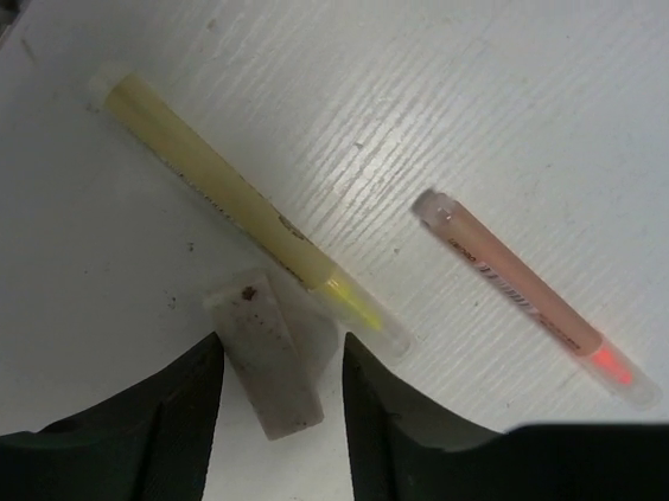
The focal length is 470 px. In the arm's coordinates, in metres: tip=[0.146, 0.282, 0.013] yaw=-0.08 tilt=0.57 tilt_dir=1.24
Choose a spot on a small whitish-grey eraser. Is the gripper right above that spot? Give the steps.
Small whitish-grey eraser: pixel (246, 313)
Going straight down, the gripper lands at: (280, 342)
Error right in the image ≈ -0.011 m
Error up in the image ≈ 0.013 m
Image right, in the arm's axes = (cos(yaw), sin(yaw)) = (cos(-0.08), sin(-0.08)) = (0.997, -0.080)
Image up, in the arm's axes = (-sin(yaw), cos(yaw)) = (0.080, 0.997)
Move = error right × image right + error up × image up = -0.011 × (0.997, -0.080) + 0.013 × (0.080, 0.997) = (-0.010, 0.014) m
New position = tip + move = (0.146, 0.282) + (-0.010, 0.014) = (0.136, 0.296) m
Distance to move = √((-0.010)² + 0.014²) = 0.017 m
Lined up (within 0.02 m)? 0.017 < 0.02, so yes
